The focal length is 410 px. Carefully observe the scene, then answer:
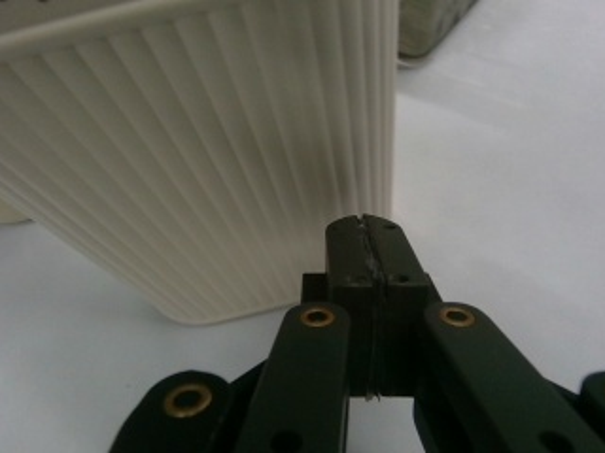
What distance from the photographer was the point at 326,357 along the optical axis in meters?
0.06

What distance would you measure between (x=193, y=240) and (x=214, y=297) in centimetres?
4.9

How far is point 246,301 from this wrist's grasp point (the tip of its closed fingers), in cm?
5.0

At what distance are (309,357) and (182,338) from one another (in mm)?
107

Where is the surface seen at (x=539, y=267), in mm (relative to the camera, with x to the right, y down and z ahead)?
(87, 15, 146)

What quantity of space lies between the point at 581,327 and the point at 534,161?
2.79 inches

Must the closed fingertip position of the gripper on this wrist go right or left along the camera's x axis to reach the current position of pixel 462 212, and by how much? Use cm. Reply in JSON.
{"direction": "right", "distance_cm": 4.9}

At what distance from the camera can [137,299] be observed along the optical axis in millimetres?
168

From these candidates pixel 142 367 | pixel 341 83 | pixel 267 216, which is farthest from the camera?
pixel 142 367

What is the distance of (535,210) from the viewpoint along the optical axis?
0.16 meters

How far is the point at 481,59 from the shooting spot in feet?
0.66

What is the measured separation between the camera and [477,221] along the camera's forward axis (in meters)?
0.16

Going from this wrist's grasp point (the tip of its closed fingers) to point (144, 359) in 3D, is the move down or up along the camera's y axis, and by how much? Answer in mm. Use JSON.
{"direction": "down", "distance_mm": 41}

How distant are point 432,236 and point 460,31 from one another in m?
0.13

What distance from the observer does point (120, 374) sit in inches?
6.04

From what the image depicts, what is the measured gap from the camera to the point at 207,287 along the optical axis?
0.14 metres

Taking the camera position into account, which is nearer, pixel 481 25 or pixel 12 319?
pixel 12 319

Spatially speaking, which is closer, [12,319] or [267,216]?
[267,216]

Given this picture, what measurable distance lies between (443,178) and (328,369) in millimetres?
131

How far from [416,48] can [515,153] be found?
71 millimetres

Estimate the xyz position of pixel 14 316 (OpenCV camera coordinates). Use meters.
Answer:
(-0.118, 0.037, 0.173)

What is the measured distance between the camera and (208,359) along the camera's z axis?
5.93 inches

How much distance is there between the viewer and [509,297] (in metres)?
0.14

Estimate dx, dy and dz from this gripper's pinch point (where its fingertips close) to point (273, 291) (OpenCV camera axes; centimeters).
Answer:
(-2.4, 1.3, 2.6)

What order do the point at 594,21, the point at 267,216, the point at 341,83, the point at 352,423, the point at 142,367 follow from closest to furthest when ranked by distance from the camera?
the point at 341,83 < the point at 267,216 < the point at 352,423 < the point at 142,367 < the point at 594,21

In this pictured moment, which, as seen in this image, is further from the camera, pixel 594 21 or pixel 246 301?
pixel 594 21

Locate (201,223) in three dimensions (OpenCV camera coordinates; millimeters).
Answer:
(-23, -1, 94)
